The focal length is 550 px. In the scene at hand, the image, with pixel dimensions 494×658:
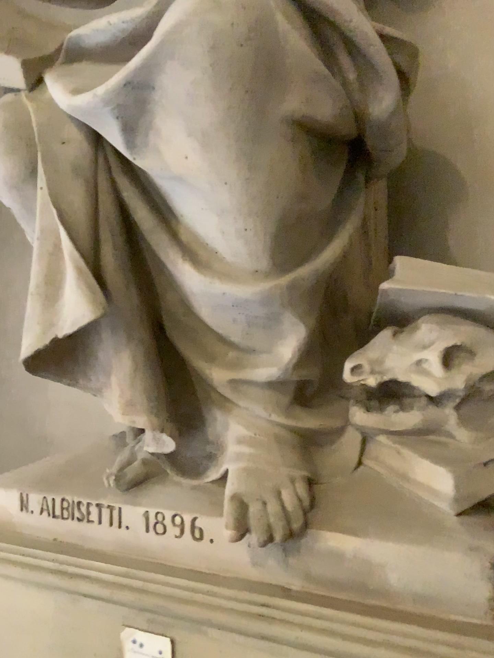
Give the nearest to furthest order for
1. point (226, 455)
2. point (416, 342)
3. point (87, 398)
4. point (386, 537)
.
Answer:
point (386, 537)
point (416, 342)
point (226, 455)
point (87, 398)

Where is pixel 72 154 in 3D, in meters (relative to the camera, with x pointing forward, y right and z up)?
(1.27, -0.41, 0.40)

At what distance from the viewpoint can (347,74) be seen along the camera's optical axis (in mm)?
1229

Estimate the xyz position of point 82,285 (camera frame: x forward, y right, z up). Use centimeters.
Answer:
(118, -36, 9)

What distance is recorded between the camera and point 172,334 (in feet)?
4.57

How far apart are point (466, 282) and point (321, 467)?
0.55 meters

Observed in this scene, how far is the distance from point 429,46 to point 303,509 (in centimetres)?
176

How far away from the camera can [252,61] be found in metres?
1.03

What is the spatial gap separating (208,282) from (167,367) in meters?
0.36

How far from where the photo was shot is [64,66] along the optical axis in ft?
4.54

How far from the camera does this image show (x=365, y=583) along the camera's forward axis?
1107 mm

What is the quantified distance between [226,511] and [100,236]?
2.24 ft

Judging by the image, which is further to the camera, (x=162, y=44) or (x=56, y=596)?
(x=56, y=596)

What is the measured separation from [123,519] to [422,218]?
4.76ft

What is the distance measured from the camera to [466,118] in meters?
1.91

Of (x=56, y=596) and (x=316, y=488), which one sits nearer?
(x=316, y=488)

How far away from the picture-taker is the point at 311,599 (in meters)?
1.12

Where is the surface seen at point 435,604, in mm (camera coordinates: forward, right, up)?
(1047, 357, -530)

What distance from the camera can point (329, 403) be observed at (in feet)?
4.68

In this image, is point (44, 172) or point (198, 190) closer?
point (198, 190)

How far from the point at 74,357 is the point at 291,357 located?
1.80ft

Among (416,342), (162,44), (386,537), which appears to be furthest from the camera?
(416,342)

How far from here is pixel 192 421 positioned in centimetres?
146
